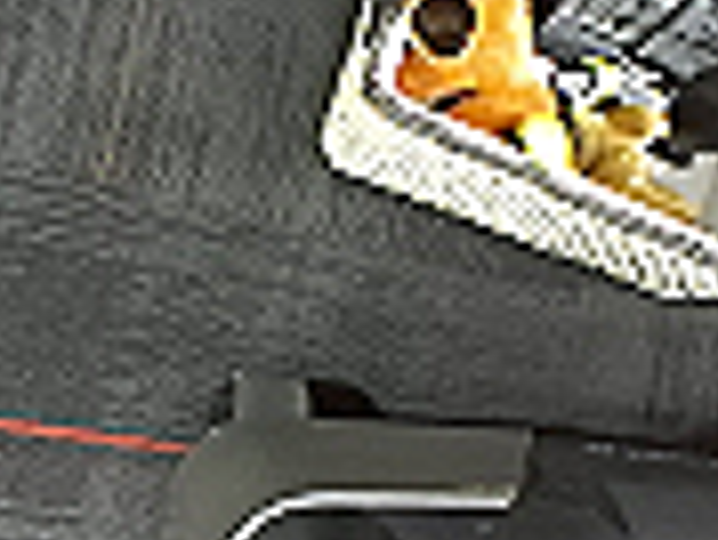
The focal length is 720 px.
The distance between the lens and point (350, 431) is 43.4 centimeters.
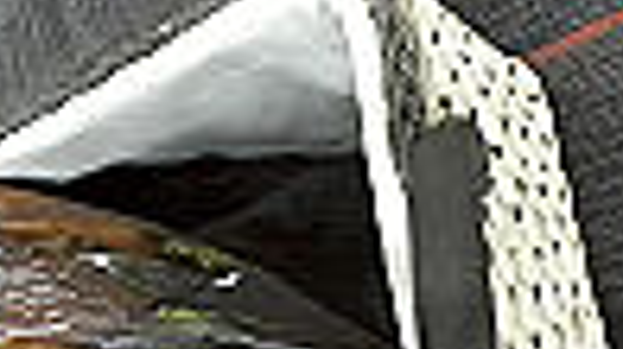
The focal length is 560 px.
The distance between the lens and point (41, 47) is 63.2 centimeters.
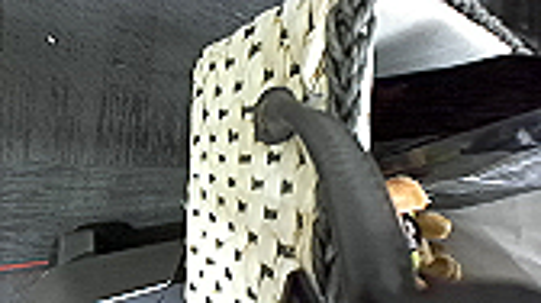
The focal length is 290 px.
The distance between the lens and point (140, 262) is 45.2 centimeters.
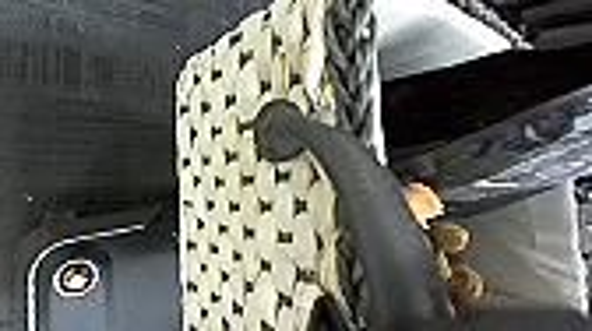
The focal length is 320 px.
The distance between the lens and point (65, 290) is 44.4 centimeters.
